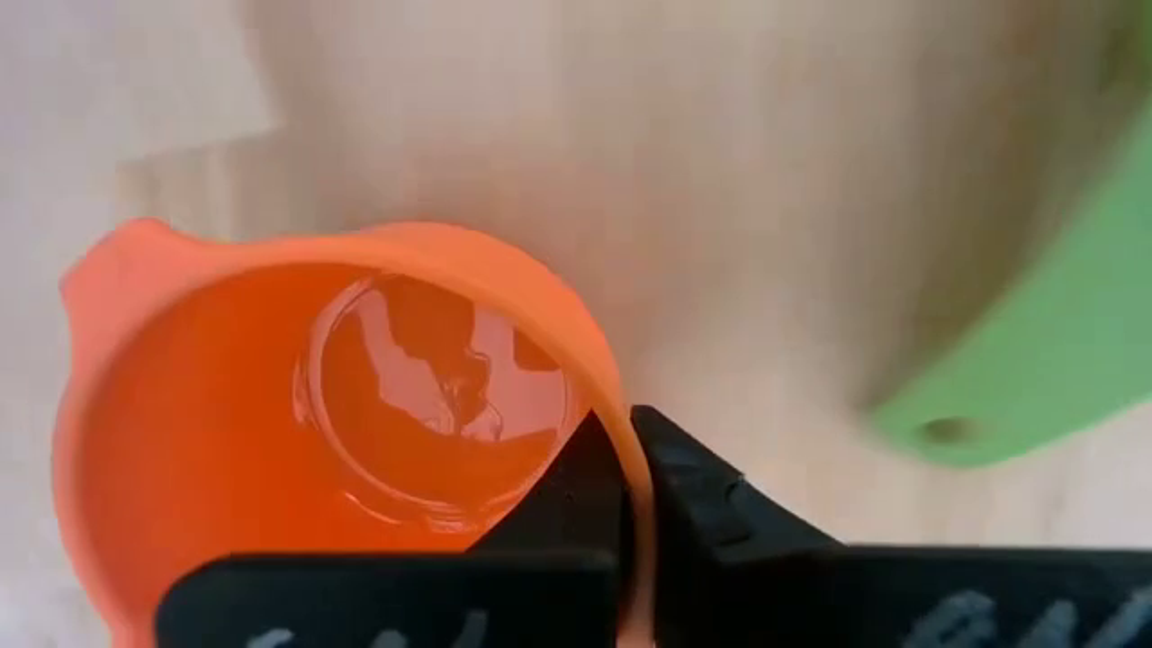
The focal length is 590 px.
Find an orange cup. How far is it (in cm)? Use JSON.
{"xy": [333, 389], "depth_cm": 13.2}
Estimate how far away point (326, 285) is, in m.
0.120
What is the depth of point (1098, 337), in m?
0.097
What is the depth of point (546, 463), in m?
0.135
